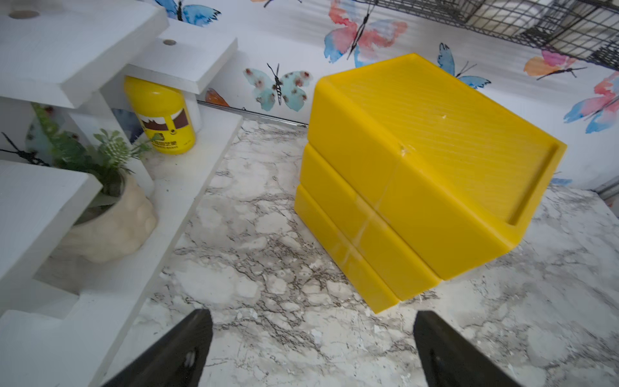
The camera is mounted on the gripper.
### the 3d offset from hand to the yellow bottle at pixel <160, 113> in hand frame
(Unit: cm) A rough figure will do. Just the number. Positive means right and up and forward.
-23, 5, 29

### How much more must the gripper move forward for its fingers to be level with the potted plant at pixel <110, 221>? (Unit: cm) A rough figure will do. Just the number.
14

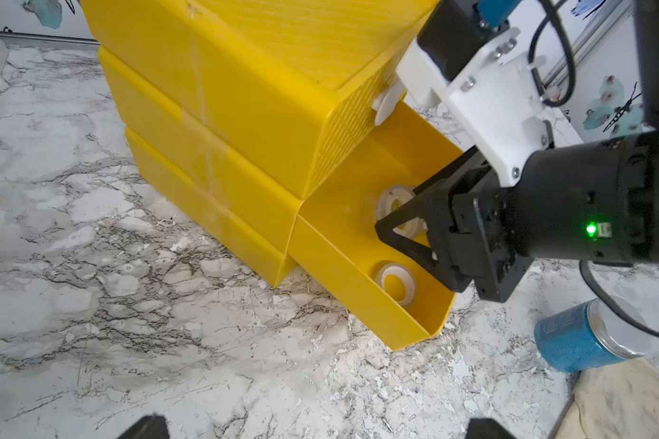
### How much more must the gripper move forward for its fingers to be level with the tin at pixel <566, 339>? (Unit: cm) A rough figure will do. Just the number.
22

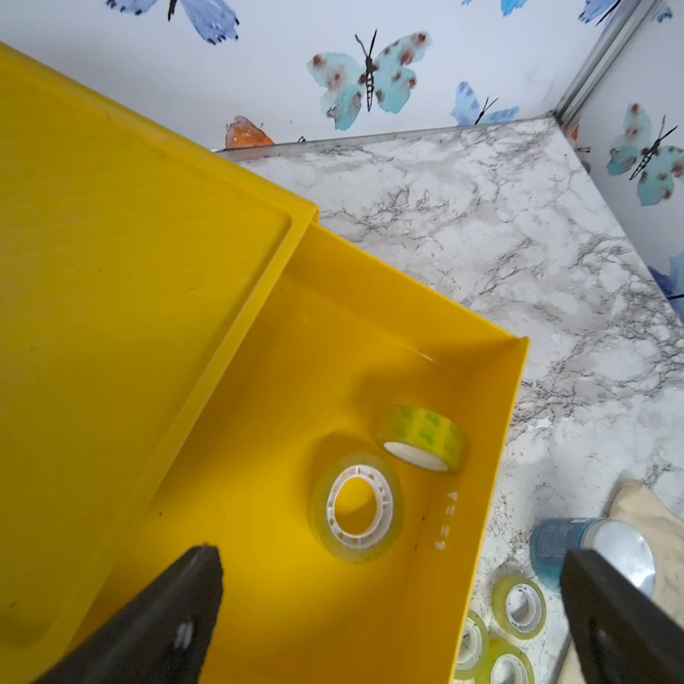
### How much more must the gripper move forward for its fingers to be level with the flat yellow-green roll at pixel <357, 505>? (Unit: cm) A rough figure will do. Just the number.
8

